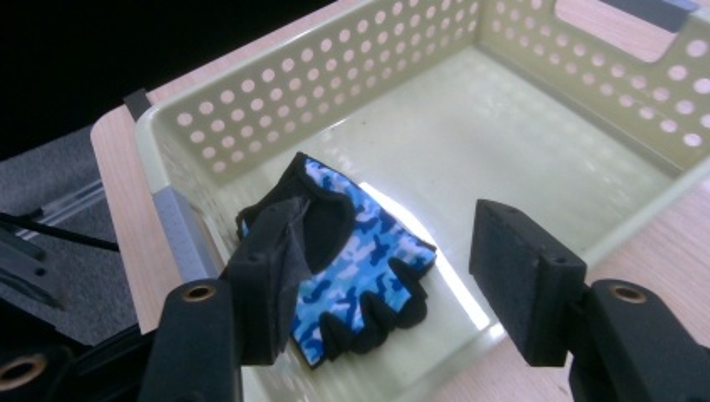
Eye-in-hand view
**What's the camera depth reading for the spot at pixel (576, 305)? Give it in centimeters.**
7.0 cm.

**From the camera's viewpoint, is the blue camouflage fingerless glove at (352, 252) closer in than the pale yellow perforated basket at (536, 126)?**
Yes.

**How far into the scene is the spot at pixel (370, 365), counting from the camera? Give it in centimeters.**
20.1 cm.

